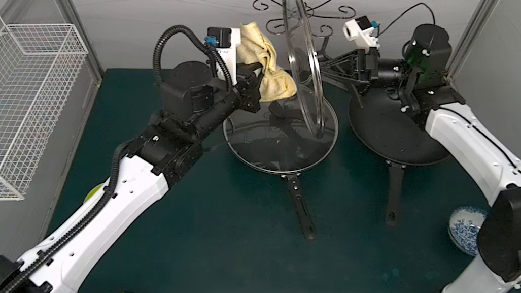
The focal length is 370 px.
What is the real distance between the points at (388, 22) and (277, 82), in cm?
25.6
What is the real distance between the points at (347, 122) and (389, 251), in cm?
33.2
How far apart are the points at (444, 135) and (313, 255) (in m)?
0.433
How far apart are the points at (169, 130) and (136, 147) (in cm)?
5.3
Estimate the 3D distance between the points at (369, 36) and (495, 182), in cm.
34.7
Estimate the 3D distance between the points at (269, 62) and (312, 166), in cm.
37.8
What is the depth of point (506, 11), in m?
1.008
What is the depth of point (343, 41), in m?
0.742
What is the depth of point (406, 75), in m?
0.675
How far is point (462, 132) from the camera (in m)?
0.562
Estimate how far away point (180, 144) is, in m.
0.519
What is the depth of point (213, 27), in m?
0.580
